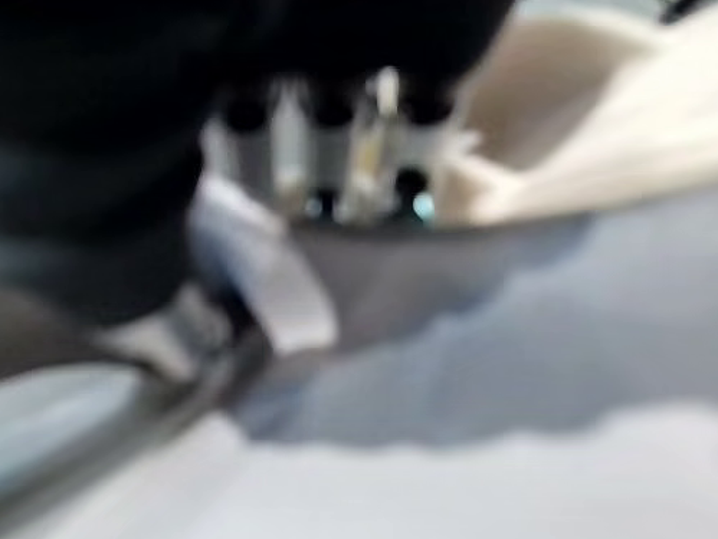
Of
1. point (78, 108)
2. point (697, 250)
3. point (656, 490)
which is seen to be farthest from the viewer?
point (697, 250)

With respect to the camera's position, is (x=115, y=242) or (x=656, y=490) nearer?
(x=115, y=242)

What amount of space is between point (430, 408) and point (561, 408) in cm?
2.7

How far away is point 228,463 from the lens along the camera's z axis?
100 mm

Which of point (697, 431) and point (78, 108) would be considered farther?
point (697, 431)

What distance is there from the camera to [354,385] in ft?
0.364

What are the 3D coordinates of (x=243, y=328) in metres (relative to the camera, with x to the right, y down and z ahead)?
(-0.030, 0.016, 0.116)

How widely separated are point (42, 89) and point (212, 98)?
0.070 feet

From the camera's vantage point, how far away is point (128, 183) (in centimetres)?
5.8

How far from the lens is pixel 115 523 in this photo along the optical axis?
0.094 m

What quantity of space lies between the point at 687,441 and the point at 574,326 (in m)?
0.032

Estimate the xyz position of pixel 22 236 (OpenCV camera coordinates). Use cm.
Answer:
(-4.6, -0.5, 5.7)

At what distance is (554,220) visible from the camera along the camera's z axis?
141 mm

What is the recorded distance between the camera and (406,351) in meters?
0.117

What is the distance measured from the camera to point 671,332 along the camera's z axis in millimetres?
116

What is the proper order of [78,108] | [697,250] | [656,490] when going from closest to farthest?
1. [78,108]
2. [656,490]
3. [697,250]

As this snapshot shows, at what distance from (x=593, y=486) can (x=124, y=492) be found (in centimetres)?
10.0

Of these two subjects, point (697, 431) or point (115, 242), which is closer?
point (115, 242)

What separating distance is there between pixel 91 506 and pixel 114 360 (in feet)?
0.114

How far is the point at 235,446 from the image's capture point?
103mm

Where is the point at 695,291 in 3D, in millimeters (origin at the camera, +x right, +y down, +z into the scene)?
(82, 6, 125)

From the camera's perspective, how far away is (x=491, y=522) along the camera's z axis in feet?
0.297

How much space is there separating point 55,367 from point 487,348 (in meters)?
0.110
